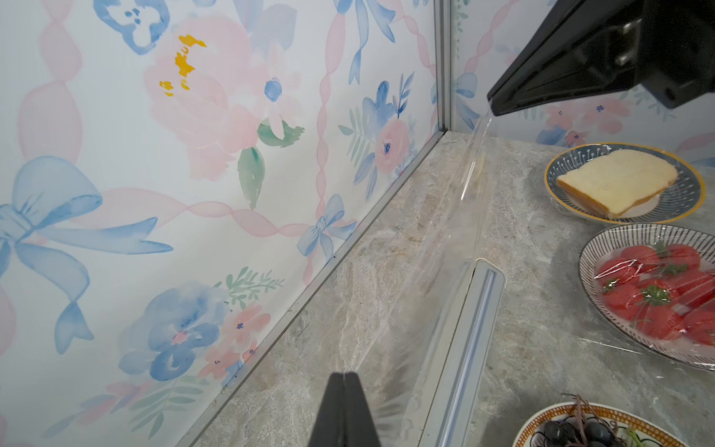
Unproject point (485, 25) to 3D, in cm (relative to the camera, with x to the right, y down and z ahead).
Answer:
(28.5, -41.8, 62.8)

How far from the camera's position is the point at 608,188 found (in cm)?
48.4

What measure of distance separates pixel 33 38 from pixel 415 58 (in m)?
0.628

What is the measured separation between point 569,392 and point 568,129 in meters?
0.550

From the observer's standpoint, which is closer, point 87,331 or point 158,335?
point 87,331

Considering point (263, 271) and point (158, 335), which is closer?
point (158, 335)

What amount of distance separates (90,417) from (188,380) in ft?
0.387

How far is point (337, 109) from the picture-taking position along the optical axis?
0.505 metres

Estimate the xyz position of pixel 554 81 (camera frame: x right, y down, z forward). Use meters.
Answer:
(0.129, -0.087, 0.184)

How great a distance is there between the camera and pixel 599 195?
47.9 centimetres

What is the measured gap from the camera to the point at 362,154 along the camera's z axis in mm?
596

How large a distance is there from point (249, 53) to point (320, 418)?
0.417 metres

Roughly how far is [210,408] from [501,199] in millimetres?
675

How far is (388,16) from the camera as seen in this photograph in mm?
540

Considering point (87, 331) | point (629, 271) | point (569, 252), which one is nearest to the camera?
point (87, 331)

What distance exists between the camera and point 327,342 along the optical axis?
465 mm

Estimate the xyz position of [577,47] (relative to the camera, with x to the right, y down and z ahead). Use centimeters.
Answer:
(13.4, -10.0, 17.3)

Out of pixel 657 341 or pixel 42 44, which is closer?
pixel 42 44

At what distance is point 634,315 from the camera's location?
355 mm

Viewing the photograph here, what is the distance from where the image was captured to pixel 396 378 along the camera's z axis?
404 mm

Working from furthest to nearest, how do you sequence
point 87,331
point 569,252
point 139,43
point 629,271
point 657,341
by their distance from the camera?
point 569,252 → point 629,271 → point 657,341 → point 87,331 → point 139,43

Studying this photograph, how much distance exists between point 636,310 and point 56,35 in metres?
0.697

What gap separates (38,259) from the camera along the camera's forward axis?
253mm
